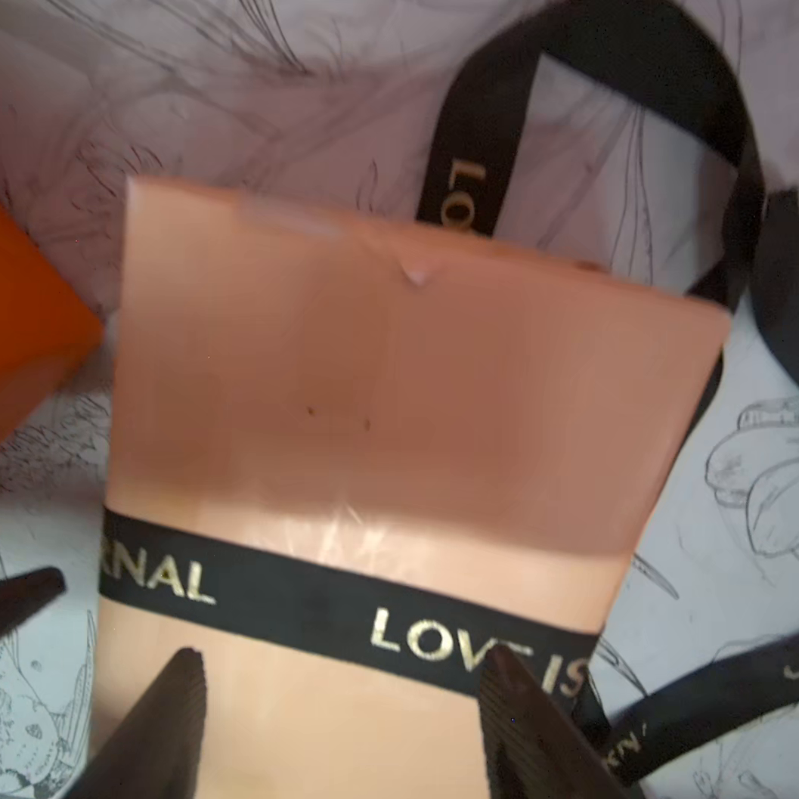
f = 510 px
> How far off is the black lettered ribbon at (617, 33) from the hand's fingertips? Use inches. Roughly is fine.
Around 7 inches
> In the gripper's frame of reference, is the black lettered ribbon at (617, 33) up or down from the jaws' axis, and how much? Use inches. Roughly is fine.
Up by 4 inches
